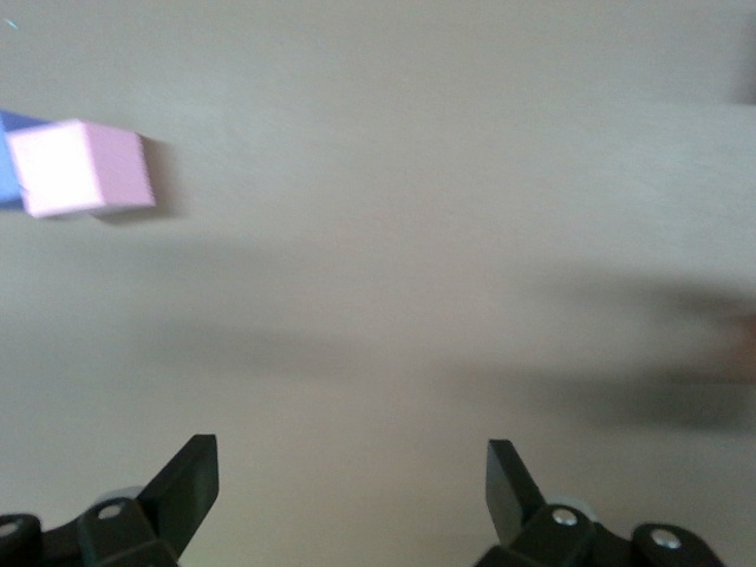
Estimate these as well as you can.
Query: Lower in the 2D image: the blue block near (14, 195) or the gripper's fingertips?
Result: the gripper's fingertips
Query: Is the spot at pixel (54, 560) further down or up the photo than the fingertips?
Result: down
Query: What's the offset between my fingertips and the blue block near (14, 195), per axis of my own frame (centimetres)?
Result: 26.4 centimetres left, 11.6 centimetres up, 18.5 centimetres forward
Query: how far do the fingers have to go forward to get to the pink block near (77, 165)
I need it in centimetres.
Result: 17.5 centimetres
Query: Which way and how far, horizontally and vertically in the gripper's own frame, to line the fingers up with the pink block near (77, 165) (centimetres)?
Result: 20.9 centimetres left, 13.6 centimetres up
